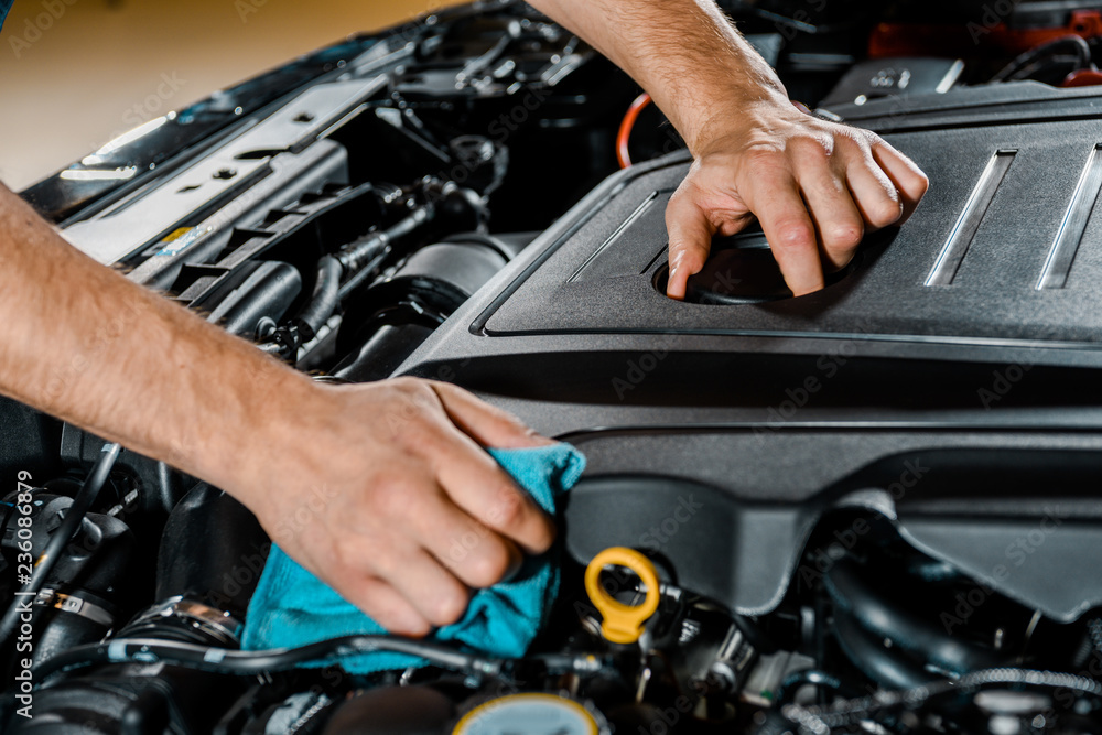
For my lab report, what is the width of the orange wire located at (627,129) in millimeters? 7
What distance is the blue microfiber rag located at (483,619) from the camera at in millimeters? 474
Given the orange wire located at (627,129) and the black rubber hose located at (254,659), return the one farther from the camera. orange wire
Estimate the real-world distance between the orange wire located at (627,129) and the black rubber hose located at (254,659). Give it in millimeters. 548
